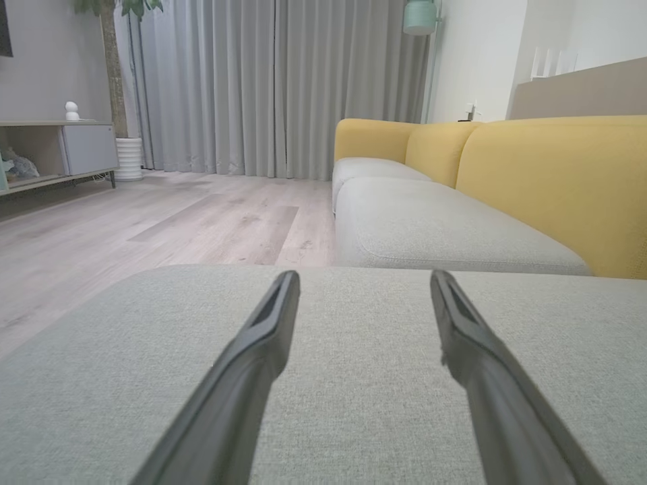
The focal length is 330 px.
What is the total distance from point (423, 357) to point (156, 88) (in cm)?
405.7

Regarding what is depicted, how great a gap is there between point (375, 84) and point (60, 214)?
292.1cm

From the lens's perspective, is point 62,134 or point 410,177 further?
point 62,134

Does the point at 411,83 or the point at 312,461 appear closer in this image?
the point at 312,461

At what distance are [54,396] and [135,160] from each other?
10.695ft

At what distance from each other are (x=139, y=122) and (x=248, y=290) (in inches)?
153.64

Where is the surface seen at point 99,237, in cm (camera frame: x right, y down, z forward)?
(-107.3, -2.3, 169.8)

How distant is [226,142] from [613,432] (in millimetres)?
3893

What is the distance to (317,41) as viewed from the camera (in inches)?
132.22

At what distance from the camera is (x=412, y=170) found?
2.119m

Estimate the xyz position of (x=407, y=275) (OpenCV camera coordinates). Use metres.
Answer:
(0.124, 0.048, 0.474)

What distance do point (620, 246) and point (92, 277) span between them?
5.359ft

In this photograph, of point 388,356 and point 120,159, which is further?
point 120,159

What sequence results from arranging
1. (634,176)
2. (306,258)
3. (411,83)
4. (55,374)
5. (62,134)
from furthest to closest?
(411,83)
(62,134)
(306,258)
(634,176)
(55,374)

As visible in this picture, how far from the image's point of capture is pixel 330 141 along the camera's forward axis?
3.670m

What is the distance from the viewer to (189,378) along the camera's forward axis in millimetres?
269

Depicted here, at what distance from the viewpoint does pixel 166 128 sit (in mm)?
3664

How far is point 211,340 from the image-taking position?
316 millimetres

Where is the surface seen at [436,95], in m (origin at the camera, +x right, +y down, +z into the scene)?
(1.060, -1.381, 3.025)

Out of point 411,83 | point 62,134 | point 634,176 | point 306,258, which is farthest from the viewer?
point 411,83

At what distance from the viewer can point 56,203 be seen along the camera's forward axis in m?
2.254

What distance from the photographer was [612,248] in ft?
2.188

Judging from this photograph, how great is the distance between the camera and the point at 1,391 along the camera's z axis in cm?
27.1
